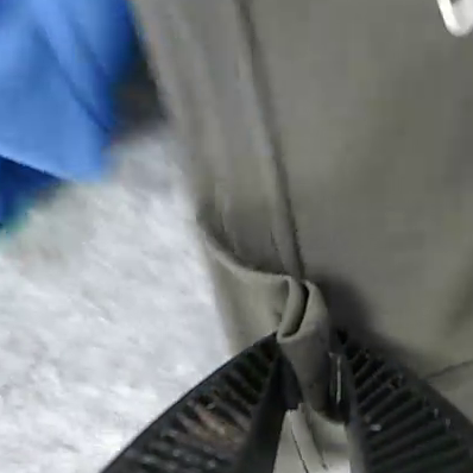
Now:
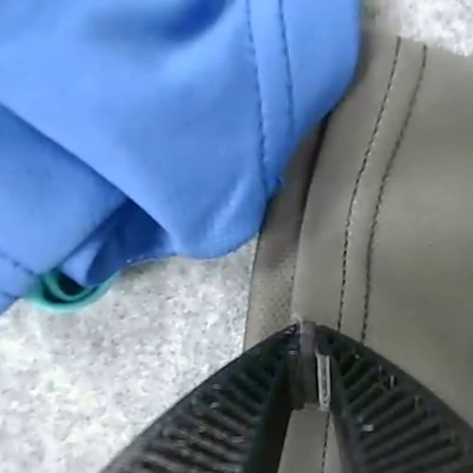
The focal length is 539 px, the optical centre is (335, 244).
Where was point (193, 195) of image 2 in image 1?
[32, 120]
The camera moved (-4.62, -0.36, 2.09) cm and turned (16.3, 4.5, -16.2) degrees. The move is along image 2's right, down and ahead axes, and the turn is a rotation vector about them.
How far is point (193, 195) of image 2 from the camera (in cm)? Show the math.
In image 1: (32, 120)
Lens distortion: small
Without the rotation = (32, 120) rotated by (-16.3, -4.5, 16.2) degrees = (16, 187)
Disparity in x = 16 - 193 = -177 px
Pixels from centre = 16 - 335 = -319 px
Depth = (focal length * move right - pixels from centre * move ahead) / disparity = (539 * (-4.62) - (-319) * 2.09) / (-177) = (-2490.18 - (-666.71)) / (-177) = -1823.47 / (-177) = 10.3 cm
